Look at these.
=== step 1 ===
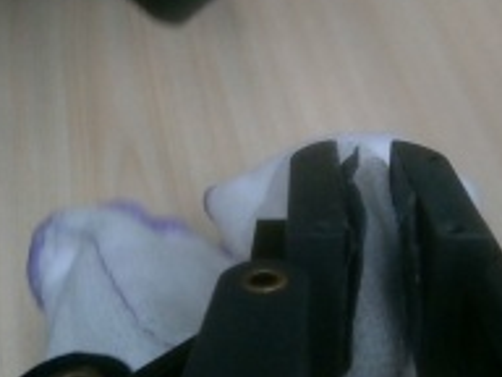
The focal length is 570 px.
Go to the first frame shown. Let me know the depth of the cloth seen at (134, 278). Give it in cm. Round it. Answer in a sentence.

The camera's distance to the cloth seen at (134, 278) comes out to 16 cm.

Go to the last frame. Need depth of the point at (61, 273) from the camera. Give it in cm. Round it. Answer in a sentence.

Relative to the camera, the point at (61, 273) sits at a depth of 17 cm.

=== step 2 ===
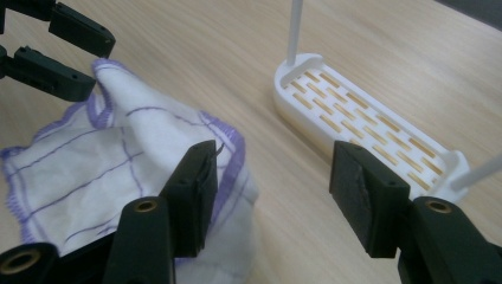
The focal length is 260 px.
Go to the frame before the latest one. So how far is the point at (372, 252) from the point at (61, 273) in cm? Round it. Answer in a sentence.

The segment joining the point at (372, 252) and the point at (61, 273) has a length of 11 cm.

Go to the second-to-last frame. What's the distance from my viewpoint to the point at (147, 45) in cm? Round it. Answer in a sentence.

From where the picture was taken, the point at (147, 45) is about 25 cm away.

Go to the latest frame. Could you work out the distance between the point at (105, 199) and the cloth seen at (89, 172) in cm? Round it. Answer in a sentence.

The point at (105, 199) and the cloth seen at (89, 172) sit about 3 cm from each other.

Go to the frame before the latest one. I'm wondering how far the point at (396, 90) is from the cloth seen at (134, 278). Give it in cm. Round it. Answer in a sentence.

The Euclidean distance from the cloth seen at (134, 278) to the point at (396, 90) measures 14 cm.

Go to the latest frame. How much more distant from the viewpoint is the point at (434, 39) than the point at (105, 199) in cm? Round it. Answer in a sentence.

Along the optical axis, the point at (434, 39) is offset behind the point at (105, 199) by 9 cm.

